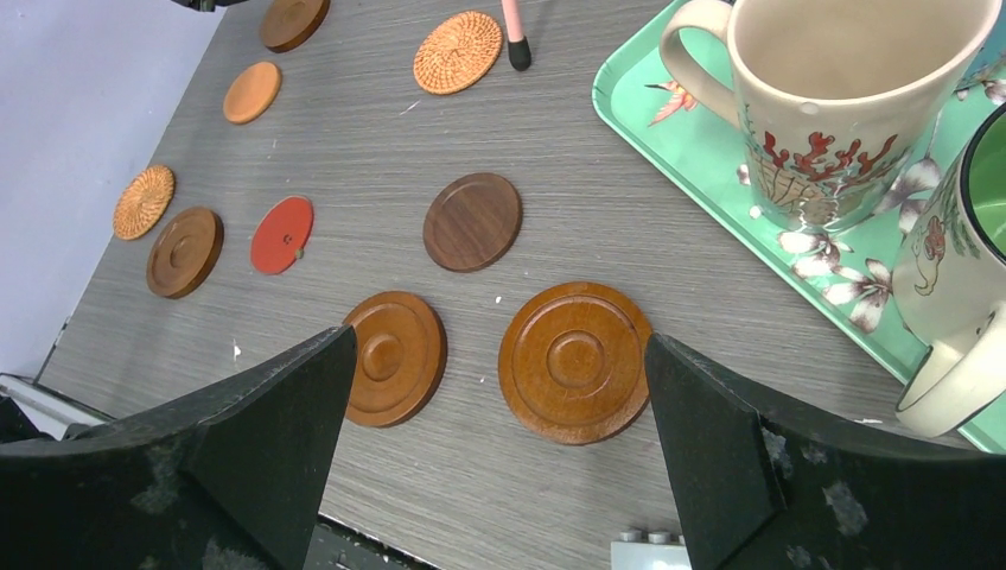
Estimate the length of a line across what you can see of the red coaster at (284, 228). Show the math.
Actual span ≈ 8.8 cm
Edge pixels: (265, 274), (299, 196)
Span in the image = √((299 − 265)² + (274 − 196)²) = 85 px
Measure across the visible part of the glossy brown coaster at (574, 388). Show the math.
Actual span ≈ 10.8 cm
Edge pixels: (569, 443), (578, 282)
Span in the image = √((578 − 569)² + (443 − 282)²) = 161 px
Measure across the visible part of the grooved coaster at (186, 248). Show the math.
Actual span ≈ 10.8 cm
Edge pixels: (160, 295), (210, 210)
Span in the image = √((210 − 160)² + (295 − 210)²) = 99 px
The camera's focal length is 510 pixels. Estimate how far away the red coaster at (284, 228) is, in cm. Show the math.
Depth = focal length × actual span / span in the image = 510 × 8.8 / 85 = 52.8 cm
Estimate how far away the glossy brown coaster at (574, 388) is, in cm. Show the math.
Depth = focal length × actual span / span in the image = 510 × 10.8 / 161 = 34.2 cm
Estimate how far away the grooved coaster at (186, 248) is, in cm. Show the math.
Depth = focal length × actual span / span in the image = 510 × 10.8 / 99 = 55.6 cm
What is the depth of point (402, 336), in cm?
40.6
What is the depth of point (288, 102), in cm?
60.5
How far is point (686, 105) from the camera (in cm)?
38.2
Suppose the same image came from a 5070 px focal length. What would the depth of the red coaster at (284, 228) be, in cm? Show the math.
Depth = focal length × actual span / span in the image = 5070 × 8.8 / 85 = 524.9 cm
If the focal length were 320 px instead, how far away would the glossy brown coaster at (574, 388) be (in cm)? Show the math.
Depth = focal length × actual span / span in the image = 320 × 10.8 / 161 = 21.5 cm
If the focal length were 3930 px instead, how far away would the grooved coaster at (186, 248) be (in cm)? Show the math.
Depth = focal length × actual span / span in the image = 3930 × 10.8 / 99 = 428.7 cm
